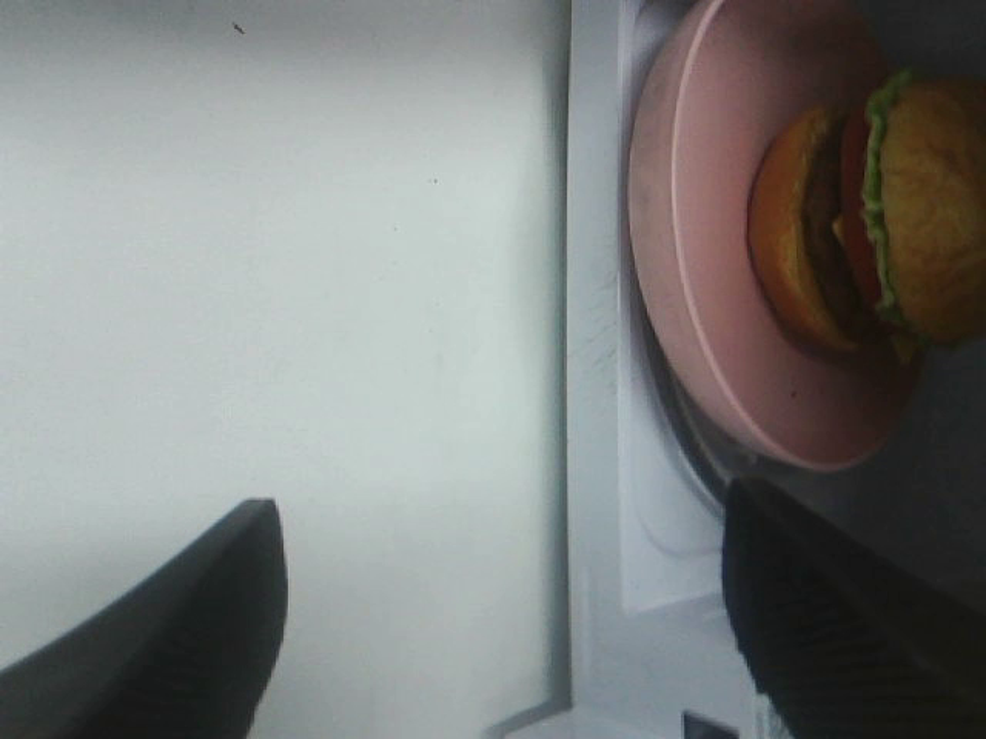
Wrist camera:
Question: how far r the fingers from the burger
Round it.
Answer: Close to 9 inches.

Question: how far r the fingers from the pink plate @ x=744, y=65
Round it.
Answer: Close to 10 inches.

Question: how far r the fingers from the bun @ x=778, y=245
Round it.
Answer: Close to 9 inches.

